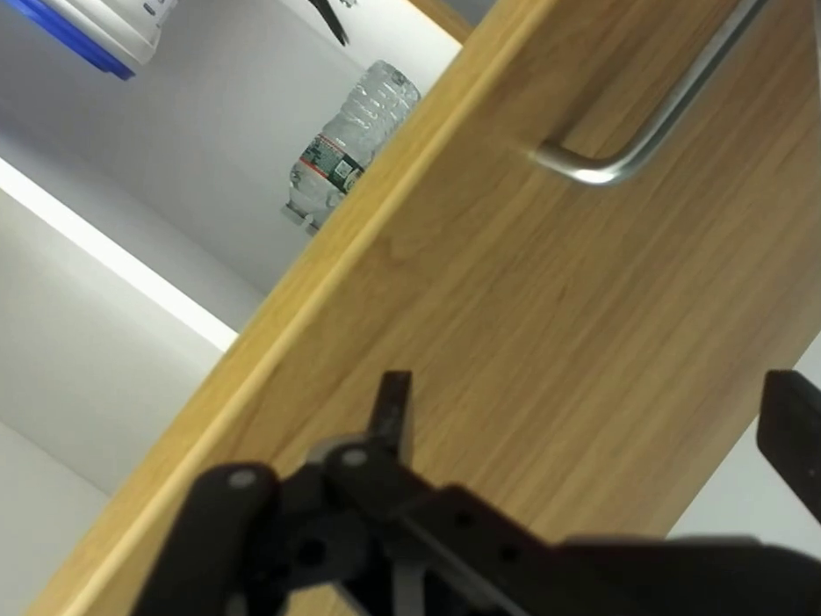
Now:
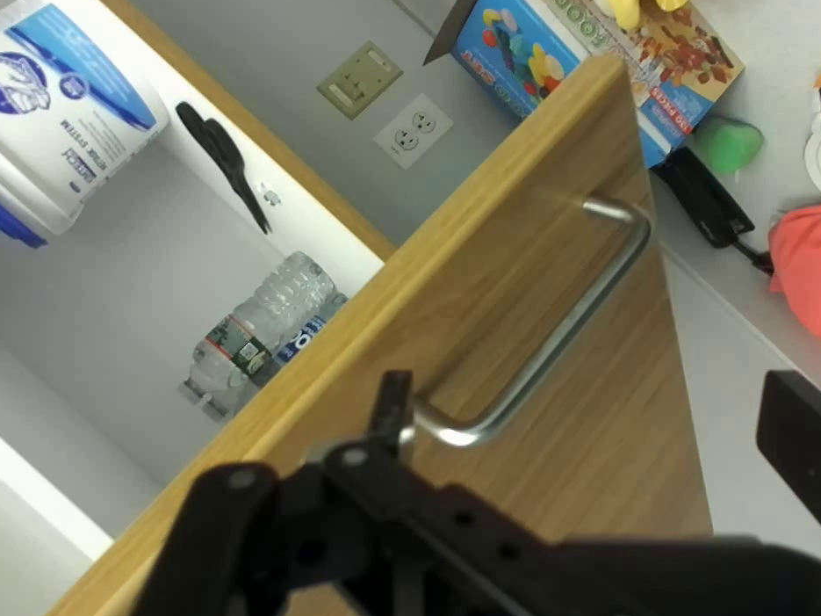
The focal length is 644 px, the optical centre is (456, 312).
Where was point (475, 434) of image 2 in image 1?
[615, 172]
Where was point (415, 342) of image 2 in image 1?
[544, 79]
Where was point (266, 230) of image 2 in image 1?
[344, 42]
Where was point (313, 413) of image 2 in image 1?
[447, 157]
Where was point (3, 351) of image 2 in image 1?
[119, 189]
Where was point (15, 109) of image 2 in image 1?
out of view
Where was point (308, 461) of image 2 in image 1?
on the gripper
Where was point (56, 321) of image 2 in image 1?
[159, 157]
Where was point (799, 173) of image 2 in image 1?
out of view
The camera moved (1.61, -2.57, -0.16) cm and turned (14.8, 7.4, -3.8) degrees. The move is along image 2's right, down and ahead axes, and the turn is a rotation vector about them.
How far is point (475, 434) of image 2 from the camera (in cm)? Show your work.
Match in image 1: (615, 172)
Lens distortion: small
Corrected for the turn = (615, 172) rotated by (-14.8, -7.4, 3.8) degrees = (529, 349)
Shift in y = 349 - 434 = -85 px
Pixels from centre = 349 - 312 = 37 px
Depth = (focal length · move down - pixels from centre · move ahead) / shift = (644 · (-2.57) - 37 · (-0.16)) / (-85) = (-1655.08 - (-5.92)) / (-85) = -1649.16 / (-85) = 19.4 cm
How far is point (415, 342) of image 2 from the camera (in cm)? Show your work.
Match in image 1: (544, 79)
Lens distortion: small
Corrected for the turn = (544, 79) rotated by (-14.8, -7.4, 3.8) degrees = (466, 259)
Shift in y = 259 - 342 = -83 px
Pixels from centre = 259 - 312 = -53 px
Depth = (focal length · move down - pixels from centre · move ahead) / shift = (644 · (-2.57) - (-53) · (-0.16)) / (-83) = (-1655.08 - 8.48) / (-83) = -1663.56 / (-83) = 20.0 cm
